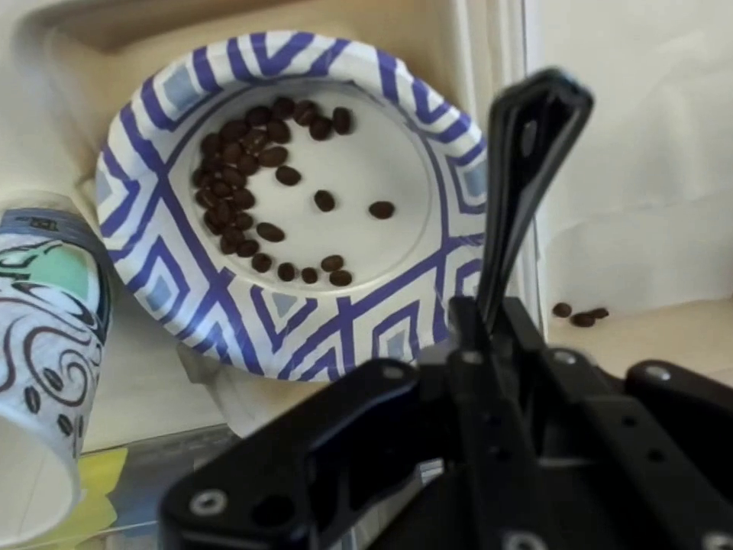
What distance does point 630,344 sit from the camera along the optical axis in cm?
29.4

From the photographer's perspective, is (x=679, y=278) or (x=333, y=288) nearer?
(x=333, y=288)

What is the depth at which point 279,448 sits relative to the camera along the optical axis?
0.096 metres

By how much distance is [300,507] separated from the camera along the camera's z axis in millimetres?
86

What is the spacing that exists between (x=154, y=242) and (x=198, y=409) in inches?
5.75

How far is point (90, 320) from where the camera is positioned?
0.199 metres

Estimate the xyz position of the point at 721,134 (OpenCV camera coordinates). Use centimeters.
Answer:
(15.2, -6.0, 23.6)

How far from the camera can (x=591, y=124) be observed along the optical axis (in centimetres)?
23.0

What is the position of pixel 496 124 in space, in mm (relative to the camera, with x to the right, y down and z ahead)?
(31, -36, 132)

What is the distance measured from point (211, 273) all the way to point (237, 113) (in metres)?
0.072

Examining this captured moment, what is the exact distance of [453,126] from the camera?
0.181m

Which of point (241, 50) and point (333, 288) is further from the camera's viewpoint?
point (333, 288)

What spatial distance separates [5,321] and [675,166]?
0.262 m

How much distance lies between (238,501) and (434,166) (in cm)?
15.7

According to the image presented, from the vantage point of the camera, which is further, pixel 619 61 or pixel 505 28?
pixel 619 61

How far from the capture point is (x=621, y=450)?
8.8 cm

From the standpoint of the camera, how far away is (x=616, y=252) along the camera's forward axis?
0.274m

